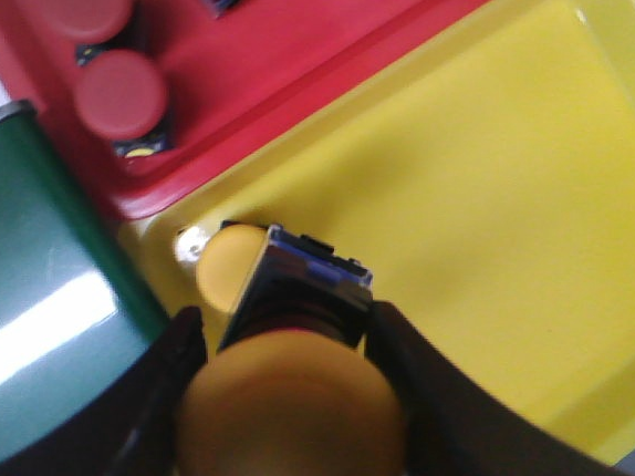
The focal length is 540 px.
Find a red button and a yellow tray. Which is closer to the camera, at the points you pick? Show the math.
Red button: at (121, 92), depth ≈ 23.5 cm
Yellow tray: at (475, 172), depth ≈ 32.8 cm
Compare the depths: 23.5 < 32.8
Closer to the camera: red button
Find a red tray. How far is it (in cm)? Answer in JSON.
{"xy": [334, 12], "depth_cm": 32.1}
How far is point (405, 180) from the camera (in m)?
0.324
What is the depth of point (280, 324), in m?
0.108
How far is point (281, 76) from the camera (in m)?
0.317
